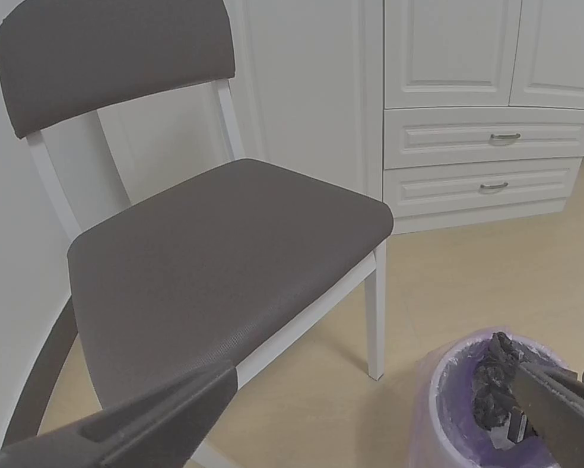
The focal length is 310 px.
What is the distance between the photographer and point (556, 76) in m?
0.640

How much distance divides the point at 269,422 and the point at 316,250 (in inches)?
18.43

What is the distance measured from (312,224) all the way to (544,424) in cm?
33.5

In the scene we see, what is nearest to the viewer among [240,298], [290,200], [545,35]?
[240,298]

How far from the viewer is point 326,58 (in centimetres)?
69.8

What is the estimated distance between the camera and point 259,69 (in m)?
0.723

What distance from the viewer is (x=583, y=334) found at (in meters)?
0.541

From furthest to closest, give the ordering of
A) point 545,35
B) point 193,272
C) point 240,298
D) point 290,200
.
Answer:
1. point 545,35
2. point 290,200
3. point 193,272
4. point 240,298

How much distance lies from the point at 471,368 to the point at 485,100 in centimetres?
73.9

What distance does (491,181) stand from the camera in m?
0.873

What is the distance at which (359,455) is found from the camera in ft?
1.672

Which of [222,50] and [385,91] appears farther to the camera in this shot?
[385,91]

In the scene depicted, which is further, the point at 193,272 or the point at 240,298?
the point at 193,272

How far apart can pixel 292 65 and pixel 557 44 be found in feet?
2.589

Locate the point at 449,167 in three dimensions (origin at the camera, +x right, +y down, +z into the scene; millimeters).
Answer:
(483, -207, 856)

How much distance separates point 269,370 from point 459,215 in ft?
2.590

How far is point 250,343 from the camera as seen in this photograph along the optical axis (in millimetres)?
275

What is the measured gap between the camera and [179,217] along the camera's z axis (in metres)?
0.448

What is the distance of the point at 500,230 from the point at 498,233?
1.03 inches

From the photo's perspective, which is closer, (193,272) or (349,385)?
(193,272)

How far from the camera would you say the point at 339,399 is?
0.615 meters

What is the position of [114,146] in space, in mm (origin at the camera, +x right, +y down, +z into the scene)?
(-526, -240, 848)

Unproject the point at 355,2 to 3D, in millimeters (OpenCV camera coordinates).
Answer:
(123, -552, 611)
